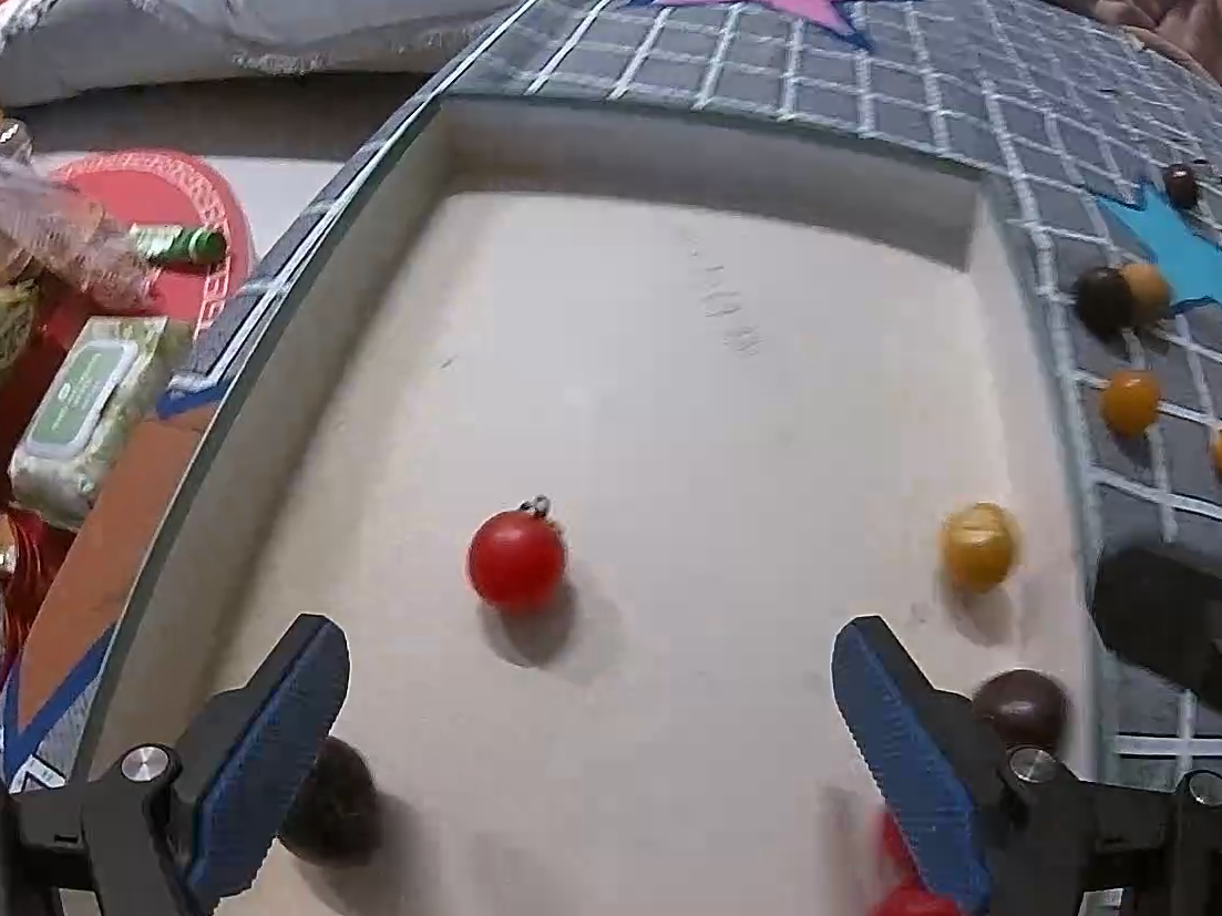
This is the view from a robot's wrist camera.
As the camera sees it, on which side, right or left, is the red tomato seen at column 516, row 551 free to be touched without a sideways swipe also catching the yellow fruit seen at column 978, row 541? -> left
Copying the photo's arrangement of the red tomato seen at column 516, row 551 and the yellow fruit seen at column 978, row 541 onto a shelf, which side would the red tomato seen at column 516, row 551 occupy, right or left? -> left
